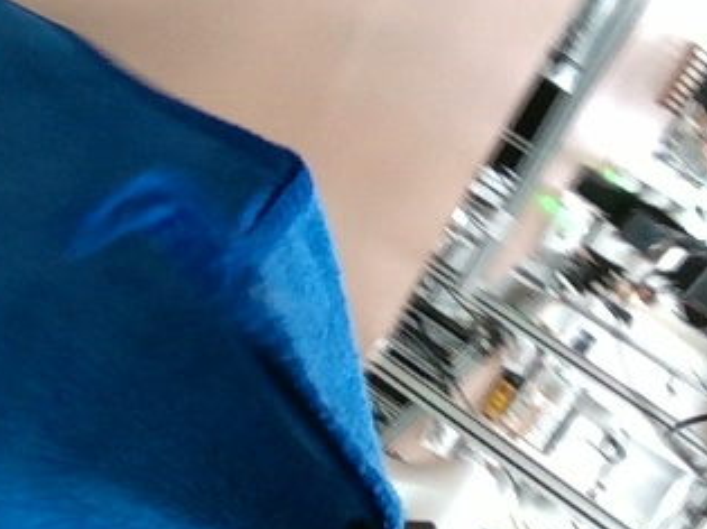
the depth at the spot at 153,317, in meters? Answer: 0.174
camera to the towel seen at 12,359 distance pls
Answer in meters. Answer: 0.174
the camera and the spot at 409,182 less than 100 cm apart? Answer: no
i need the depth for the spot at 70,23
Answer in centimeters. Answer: 58.3
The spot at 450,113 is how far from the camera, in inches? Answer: 51.7
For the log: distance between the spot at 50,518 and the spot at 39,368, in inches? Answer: 1.1
